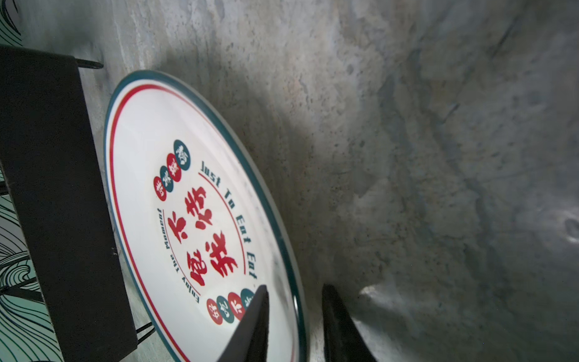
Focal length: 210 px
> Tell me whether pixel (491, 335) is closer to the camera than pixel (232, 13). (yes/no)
Yes.
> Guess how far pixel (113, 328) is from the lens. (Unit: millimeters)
217
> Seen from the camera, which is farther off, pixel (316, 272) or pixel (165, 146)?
pixel (165, 146)
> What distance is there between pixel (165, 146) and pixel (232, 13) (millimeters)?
83
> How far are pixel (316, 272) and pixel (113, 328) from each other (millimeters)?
242
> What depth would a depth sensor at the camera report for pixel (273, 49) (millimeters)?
85
